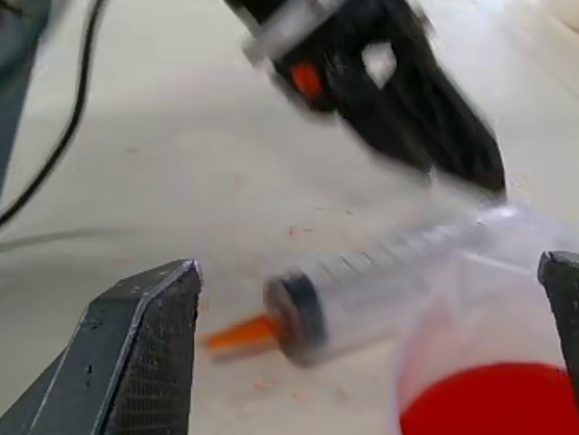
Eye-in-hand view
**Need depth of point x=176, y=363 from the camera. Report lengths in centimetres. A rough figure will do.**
8 cm.

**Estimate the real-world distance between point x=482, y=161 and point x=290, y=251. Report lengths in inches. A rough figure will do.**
4 in.

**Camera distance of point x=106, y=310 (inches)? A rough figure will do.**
3 in.

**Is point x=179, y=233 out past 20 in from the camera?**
Nope.

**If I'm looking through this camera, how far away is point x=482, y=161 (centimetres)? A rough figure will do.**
26 cm.

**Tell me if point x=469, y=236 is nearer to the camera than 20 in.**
Yep.

